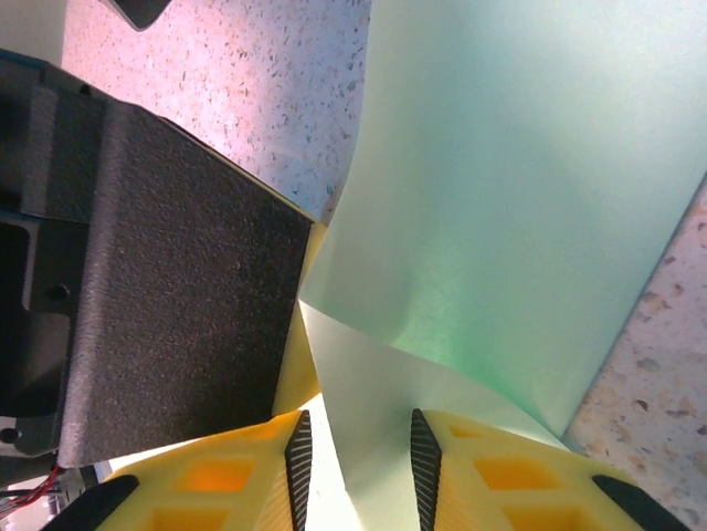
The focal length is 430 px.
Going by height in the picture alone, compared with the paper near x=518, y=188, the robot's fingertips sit lower.
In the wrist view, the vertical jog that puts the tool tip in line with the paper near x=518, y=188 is 4.4 cm up.
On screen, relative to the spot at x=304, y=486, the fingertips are higher.
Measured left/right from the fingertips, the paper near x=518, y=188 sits 3.8 cm right.
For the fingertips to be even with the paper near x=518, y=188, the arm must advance 3.4 cm.
